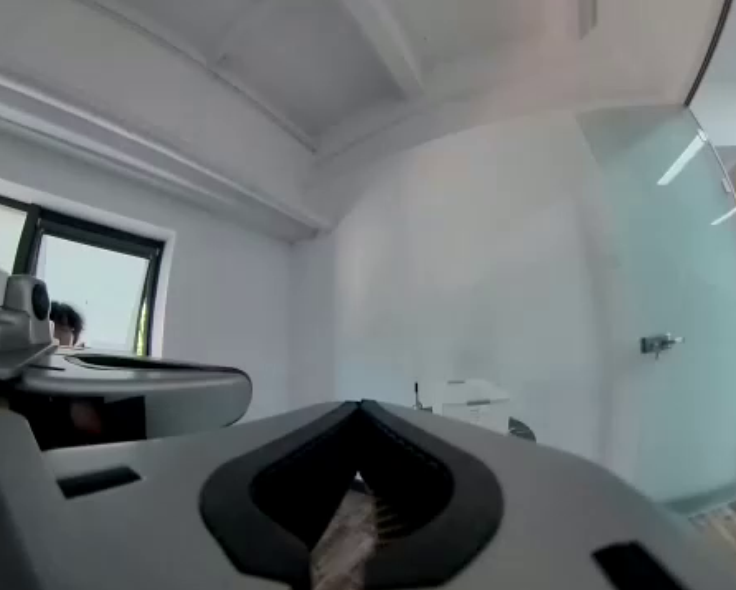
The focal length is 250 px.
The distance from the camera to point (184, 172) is 121cm.
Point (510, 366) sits 126cm from the camera.
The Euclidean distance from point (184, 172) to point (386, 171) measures 144cm.
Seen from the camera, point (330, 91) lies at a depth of 204cm.
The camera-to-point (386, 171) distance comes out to 183cm.
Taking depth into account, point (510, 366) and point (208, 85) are 320cm apart.
